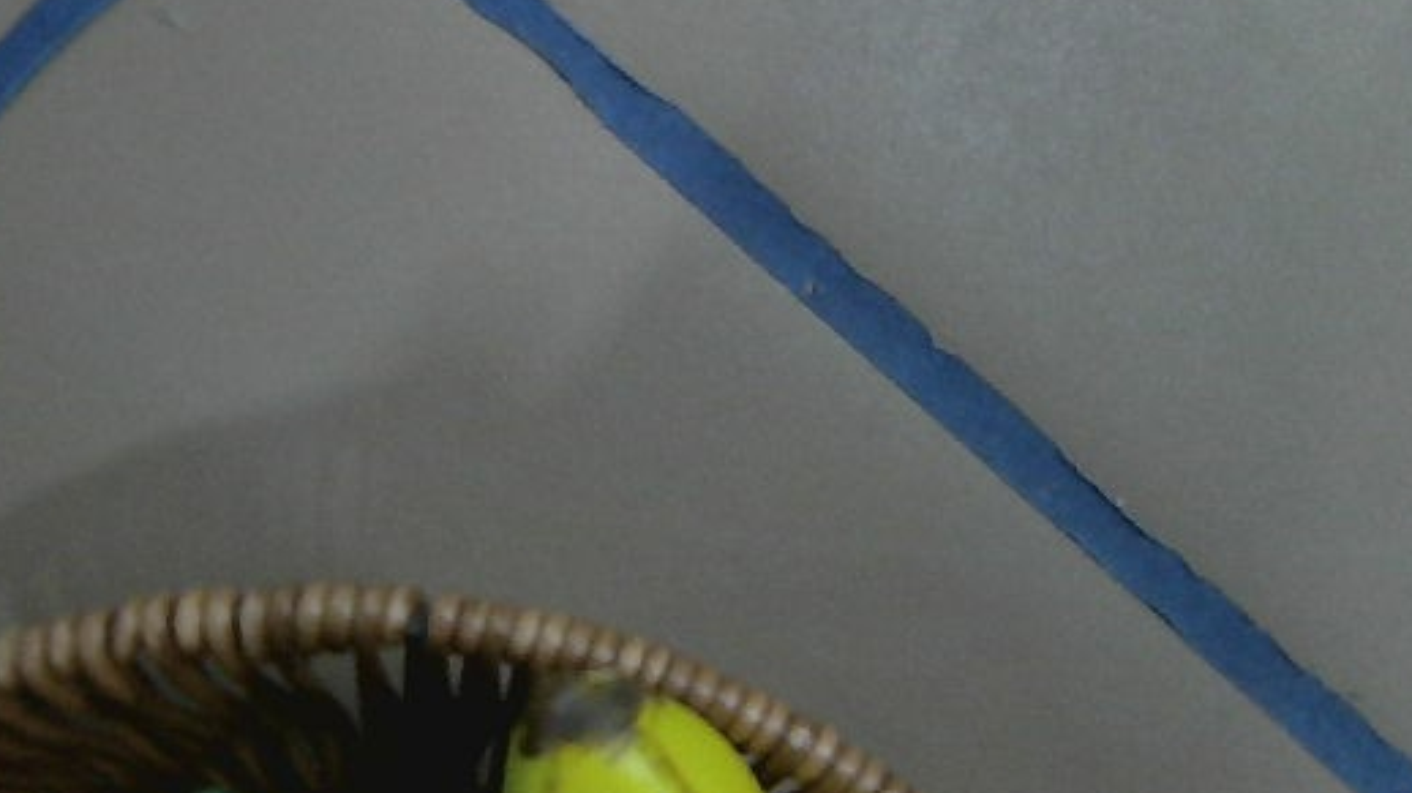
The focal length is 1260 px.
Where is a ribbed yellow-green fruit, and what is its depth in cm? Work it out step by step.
Pixel: (620, 788)
Opposite edges: (505, 775), (753, 775)
Apparent size = 753 - 505 = 248 px
Physical size ≈ 2.7 cm
Distance = focal length × physical size / apparent size = 1260 × 2.7 / 248 = 13.7 cm
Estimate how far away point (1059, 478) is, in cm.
19.9
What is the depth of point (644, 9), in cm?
20.0
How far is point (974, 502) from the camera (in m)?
0.198
